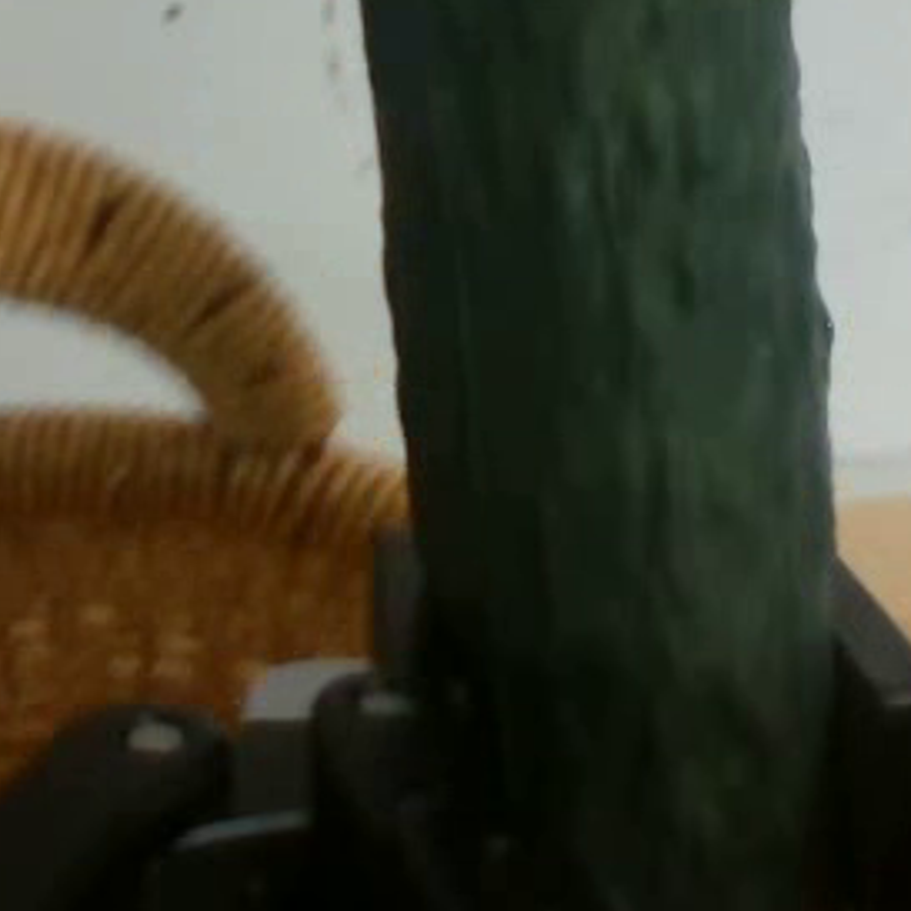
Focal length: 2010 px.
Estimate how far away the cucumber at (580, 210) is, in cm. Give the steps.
Physical size ≈ 2.9 cm
Edges: (384, 231), (809, 187)
Size in the image = √((809 − 384)² + (231 − 187)²) = 427 px
Depth = focal length × physical size / size in the image = 2010 × 2.9 / 427 = 13.7 cm
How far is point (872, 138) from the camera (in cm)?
37.8
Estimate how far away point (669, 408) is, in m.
0.131
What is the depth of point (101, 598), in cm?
29.3
